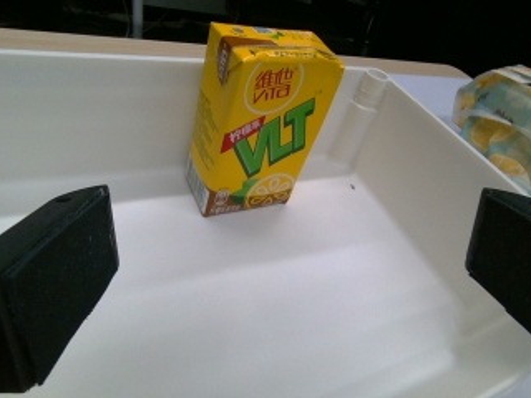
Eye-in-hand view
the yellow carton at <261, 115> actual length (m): 0.109
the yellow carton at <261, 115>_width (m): 0.072
